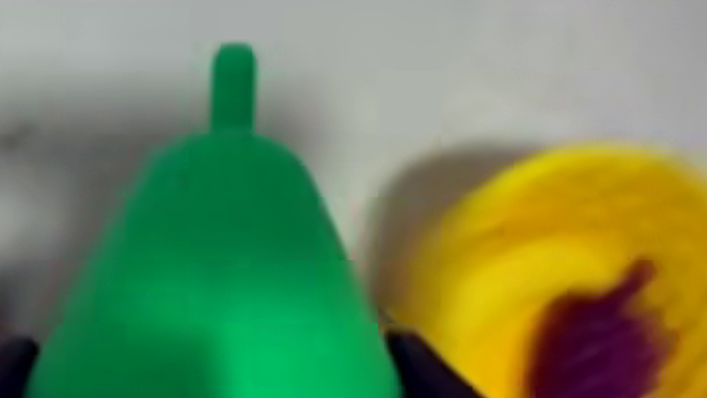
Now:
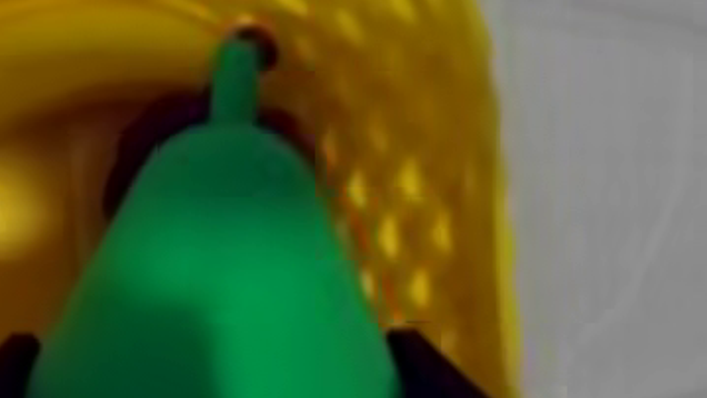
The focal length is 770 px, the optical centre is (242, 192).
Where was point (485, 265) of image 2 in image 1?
out of view
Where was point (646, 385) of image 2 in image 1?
out of view
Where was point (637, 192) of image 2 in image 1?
out of view
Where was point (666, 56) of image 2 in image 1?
out of view
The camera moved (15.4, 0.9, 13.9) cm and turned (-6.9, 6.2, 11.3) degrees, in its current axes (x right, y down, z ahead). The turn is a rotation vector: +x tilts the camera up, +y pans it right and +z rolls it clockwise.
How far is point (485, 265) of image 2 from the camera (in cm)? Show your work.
In image 1: out of view, so can't triangulate
Depth by eye ~ 17.5 cm
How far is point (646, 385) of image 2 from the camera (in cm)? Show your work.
In image 1: out of view, so can't triangulate
Depth by eye ~ 28.9 cm
